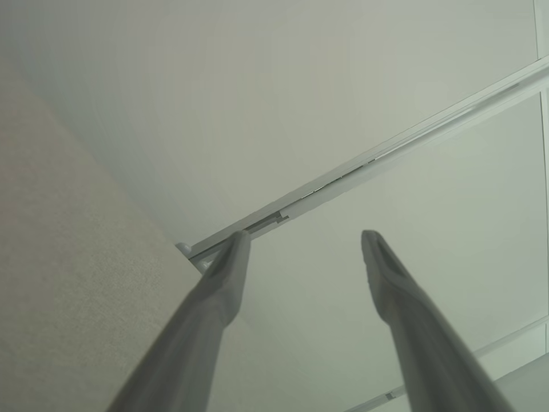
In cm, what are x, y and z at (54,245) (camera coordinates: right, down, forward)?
(-17.8, 3.2, 24.3)

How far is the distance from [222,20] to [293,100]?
0.20 metres

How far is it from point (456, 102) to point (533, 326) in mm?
1058

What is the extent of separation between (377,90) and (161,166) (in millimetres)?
516

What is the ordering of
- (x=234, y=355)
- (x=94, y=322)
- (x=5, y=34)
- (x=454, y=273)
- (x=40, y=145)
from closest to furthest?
(x=94, y=322), (x=40, y=145), (x=234, y=355), (x=5, y=34), (x=454, y=273)

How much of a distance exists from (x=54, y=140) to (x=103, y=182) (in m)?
0.06

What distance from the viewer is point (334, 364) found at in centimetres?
100.4

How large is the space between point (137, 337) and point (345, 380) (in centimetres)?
105.7

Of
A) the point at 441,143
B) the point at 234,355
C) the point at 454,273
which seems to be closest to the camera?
the point at 234,355

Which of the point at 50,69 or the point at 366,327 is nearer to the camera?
the point at 50,69

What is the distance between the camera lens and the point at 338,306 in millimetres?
892

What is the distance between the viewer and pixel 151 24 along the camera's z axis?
546mm

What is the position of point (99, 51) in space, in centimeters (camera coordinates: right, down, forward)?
(-32.2, -28.4, 55.7)

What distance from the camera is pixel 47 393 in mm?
177

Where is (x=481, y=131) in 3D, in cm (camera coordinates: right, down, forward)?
(54.4, -19.8, 68.3)

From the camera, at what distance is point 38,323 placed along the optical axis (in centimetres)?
19.8

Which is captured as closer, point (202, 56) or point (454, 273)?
point (202, 56)

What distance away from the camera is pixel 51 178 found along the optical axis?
0.28 m

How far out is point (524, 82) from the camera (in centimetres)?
62.9

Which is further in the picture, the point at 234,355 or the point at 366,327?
the point at 366,327

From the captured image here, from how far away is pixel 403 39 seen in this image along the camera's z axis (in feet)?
1.95

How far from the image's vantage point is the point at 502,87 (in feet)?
2.08

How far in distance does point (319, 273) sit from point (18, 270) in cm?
71.6
